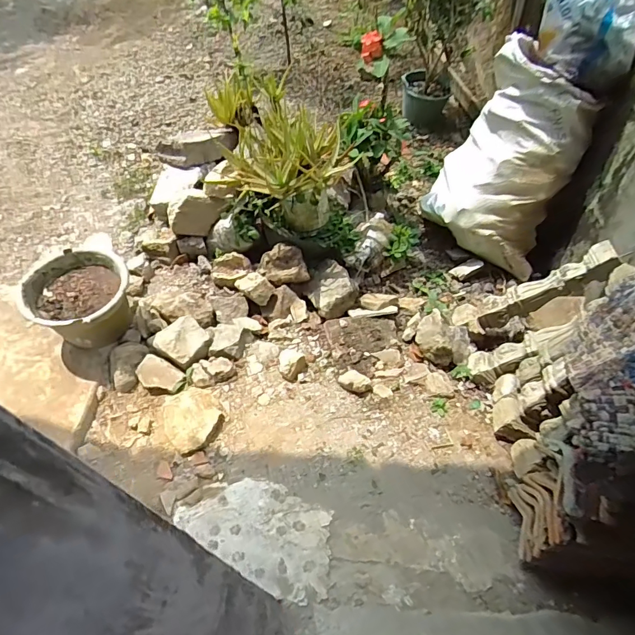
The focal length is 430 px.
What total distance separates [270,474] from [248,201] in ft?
3.07

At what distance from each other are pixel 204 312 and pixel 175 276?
25.5 centimetres

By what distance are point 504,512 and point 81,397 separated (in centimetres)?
120.8

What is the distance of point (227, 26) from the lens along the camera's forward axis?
95.01 inches

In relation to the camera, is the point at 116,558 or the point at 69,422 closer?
the point at 116,558

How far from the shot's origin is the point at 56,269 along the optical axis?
134.7 centimetres

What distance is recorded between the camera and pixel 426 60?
91.73 inches

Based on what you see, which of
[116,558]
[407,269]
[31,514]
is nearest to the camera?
[31,514]

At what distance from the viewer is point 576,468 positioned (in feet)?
2.52

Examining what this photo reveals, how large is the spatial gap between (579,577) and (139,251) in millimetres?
1734

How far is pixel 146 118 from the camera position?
2306 millimetres

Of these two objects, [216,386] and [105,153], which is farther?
[105,153]

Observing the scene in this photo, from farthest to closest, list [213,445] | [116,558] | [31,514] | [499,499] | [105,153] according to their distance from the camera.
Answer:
1. [105,153]
2. [213,445]
3. [499,499]
4. [116,558]
5. [31,514]

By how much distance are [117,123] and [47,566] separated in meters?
2.64

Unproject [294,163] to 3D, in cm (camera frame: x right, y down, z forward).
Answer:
(-7.4, -49.1, 136.9)

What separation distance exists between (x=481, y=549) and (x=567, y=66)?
1378 millimetres

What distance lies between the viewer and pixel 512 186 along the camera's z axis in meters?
1.48

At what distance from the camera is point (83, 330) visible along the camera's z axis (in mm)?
1301

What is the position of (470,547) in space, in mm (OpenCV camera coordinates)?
(367, 553, 1027)

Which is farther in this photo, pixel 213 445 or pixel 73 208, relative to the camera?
pixel 73 208

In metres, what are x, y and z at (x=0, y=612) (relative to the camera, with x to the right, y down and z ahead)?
(-0.121, 0.112, 0.163)

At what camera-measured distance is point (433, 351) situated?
137.9cm

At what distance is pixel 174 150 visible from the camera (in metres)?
1.73
